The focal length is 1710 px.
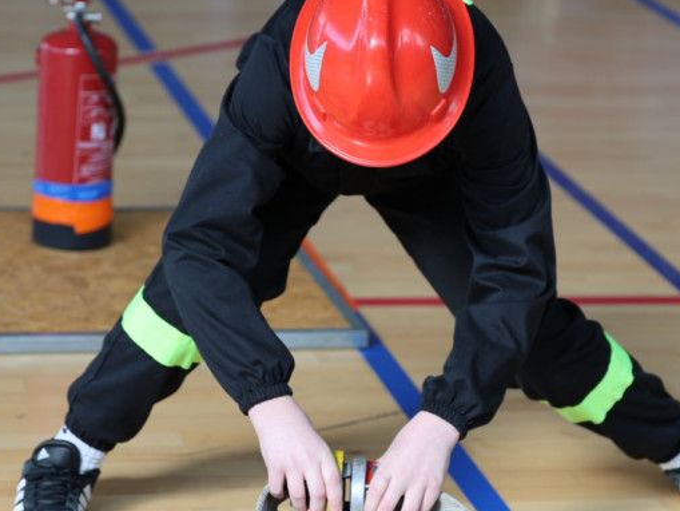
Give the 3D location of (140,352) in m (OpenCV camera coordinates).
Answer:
(-0.37, 0.18, 3.22)

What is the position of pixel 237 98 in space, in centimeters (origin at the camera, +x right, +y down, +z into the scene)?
(-17, -26, 285)

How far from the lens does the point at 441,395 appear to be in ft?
9.29

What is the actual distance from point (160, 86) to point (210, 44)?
63 cm

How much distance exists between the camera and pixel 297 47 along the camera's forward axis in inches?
110

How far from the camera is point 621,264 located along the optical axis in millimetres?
5053

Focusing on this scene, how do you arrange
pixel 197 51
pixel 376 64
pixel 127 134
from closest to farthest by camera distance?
pixel 376 64 → pixel 127 134 → pixel 197 51

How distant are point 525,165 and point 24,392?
160 cm

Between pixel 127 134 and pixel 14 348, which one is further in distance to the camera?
pixel 127 134

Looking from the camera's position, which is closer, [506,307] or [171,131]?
[506,307]

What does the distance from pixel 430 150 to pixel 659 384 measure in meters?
0.93

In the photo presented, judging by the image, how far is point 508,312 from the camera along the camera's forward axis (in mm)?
2881

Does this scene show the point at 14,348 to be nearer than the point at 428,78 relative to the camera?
No

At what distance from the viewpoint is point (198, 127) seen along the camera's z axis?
605 centimetres

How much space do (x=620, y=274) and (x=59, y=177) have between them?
64.2 inches

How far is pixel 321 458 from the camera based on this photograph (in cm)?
272

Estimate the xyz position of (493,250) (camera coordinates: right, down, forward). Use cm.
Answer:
(26, -1, 294)

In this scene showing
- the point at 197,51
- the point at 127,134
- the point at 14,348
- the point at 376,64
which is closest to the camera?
the point at 376,64

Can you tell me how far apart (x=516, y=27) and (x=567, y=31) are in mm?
227

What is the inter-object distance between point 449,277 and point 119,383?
0.66m

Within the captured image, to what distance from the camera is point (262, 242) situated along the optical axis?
123 inches

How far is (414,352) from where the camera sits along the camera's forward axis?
4353 millimetres

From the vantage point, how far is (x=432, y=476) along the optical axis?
278 cm
